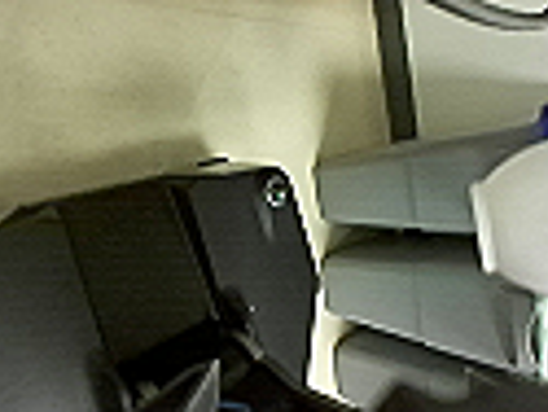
Pixel (54, 81) sits 77.4 centimeters from the camera.
Pixel (458, 195) is at a depth of 91.7 centimeters.
Pixel (129, 28) lies at roughly 87.0 centimeters from the camera.
